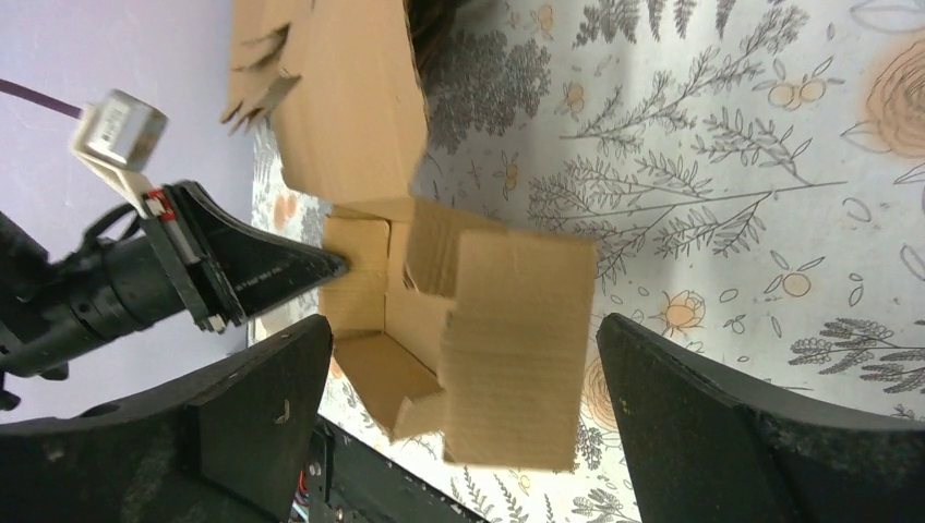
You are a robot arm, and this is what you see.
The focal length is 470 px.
(1) Tell me the sideways offset of the box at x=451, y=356 relative to the end effector.
Solution: Left: 5 mm.
